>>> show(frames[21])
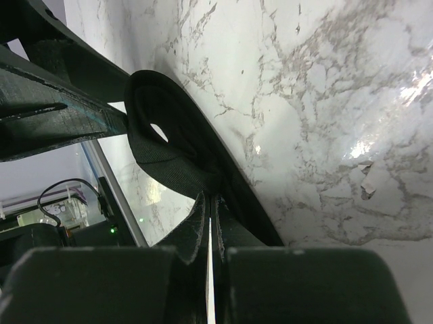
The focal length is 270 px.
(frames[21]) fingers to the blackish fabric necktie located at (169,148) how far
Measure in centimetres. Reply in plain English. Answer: 3.7 centimeters away.
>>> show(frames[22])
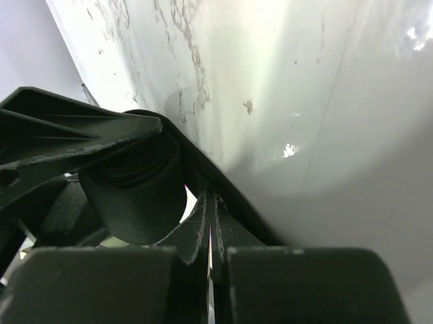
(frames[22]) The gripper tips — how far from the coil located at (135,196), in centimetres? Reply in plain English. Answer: That's about 4.1 centimeters.
